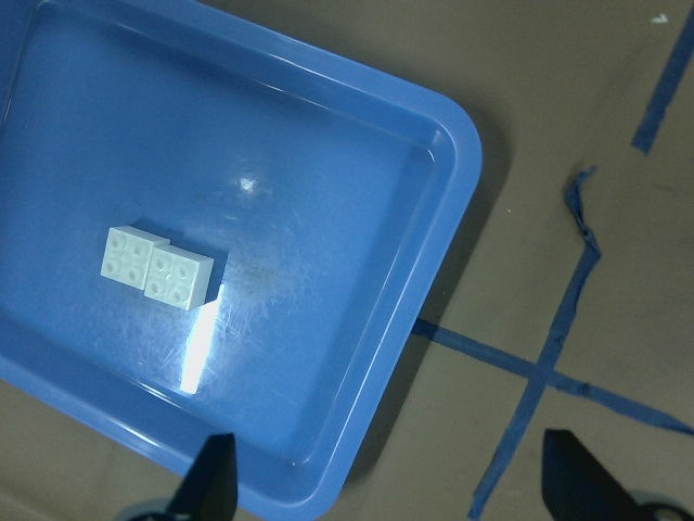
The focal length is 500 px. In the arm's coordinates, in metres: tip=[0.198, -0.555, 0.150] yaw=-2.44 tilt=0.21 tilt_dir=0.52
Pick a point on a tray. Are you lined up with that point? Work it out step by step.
Tray: pixel (434, 251)
Spot straight below the gripper: (419, 343)
Error right in the picture: about 0.011 m
Error up in the picture: about 0.056 m
Picture right, in the arm's axes = (cos(yaw), sin(yaw)) = (cos(-2.44), sin(-2.44)) = (-0.764, -0.645)
Picture up, in the arm's axes = (-sin(yaw), cos(yaw)) = (0.645, -0.764)
Move = error right * picture right + error up * picture up = 0.011 * (-0.764, -0.645) + 0.056 * (0.645, -0.764) = (0.028, -0.050) m
Goal = tip + move = (0.198, -0.555) + (0.028, -0.050) = (0.226, -0.605) m
Length of the move = sqrt(0.028^2 + (-0.050)^2) = 0.057 m
Lined up (within 0.02 m)? 0.057 >= 0.02, so no
